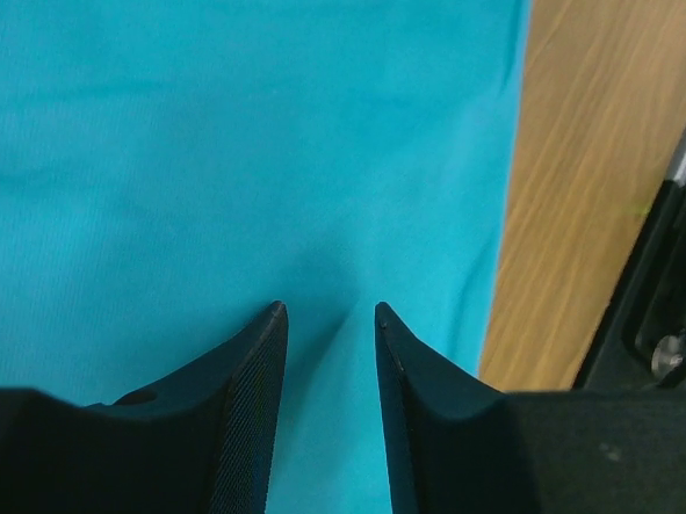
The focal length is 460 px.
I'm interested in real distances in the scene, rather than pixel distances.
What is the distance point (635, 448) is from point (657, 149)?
303mm

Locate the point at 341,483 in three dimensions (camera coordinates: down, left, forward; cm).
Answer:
(8.4, 0.0, 16.8)

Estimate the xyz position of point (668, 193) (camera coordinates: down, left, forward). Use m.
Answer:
(-0.039, -0.199, 0.273)

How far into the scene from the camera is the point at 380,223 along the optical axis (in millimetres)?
171

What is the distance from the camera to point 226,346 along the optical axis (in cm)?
10.5

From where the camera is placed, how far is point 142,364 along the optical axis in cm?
13.3

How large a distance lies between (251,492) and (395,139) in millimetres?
129

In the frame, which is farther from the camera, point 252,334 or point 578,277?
point 578,277

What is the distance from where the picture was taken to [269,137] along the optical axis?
0.15m

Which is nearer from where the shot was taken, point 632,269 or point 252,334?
point 252,334

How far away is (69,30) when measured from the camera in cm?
12.1

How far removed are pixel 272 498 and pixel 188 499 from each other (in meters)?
0.10

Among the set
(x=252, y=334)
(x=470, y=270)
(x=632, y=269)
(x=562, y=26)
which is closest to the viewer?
(x=252, y=334)

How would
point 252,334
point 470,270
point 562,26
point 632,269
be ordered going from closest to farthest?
point 252,334, point 470,270, point 562,26, point 632,269

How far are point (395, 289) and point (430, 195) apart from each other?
0.04 metres

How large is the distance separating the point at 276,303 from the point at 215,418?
0.251 ft

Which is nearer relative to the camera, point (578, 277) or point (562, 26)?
point (562, 26)

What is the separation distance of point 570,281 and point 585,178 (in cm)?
5.5

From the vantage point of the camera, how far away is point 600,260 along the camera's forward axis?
0.25m

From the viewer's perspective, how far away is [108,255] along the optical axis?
5.03 inches

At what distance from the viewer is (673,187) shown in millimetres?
275

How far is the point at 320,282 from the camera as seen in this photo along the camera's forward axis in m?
0.16

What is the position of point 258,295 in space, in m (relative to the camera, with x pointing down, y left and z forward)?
(0.013, 0.028, 0.151)
